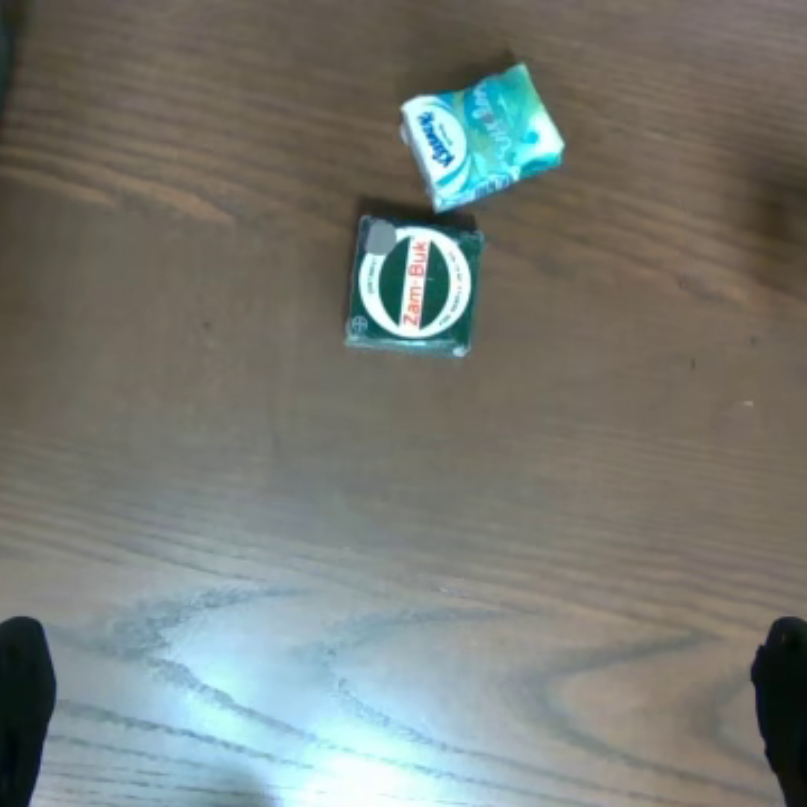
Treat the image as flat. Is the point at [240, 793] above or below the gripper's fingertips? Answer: In the image, the point at [240, 793] is below the gripper's fingertips.
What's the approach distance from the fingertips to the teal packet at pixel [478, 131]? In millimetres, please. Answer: 311 millimetres ahead.
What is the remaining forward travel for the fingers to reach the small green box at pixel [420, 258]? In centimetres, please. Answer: Around 29 centimetres forward.
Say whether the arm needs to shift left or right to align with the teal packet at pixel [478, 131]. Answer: My answer: right.
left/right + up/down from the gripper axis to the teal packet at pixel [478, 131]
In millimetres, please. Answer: It's 39 millimetres right and 36 millimetres up.
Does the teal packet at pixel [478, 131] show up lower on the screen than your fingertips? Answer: No.
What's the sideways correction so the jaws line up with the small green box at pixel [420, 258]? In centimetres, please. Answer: Roughly 1 centimetre to the right.
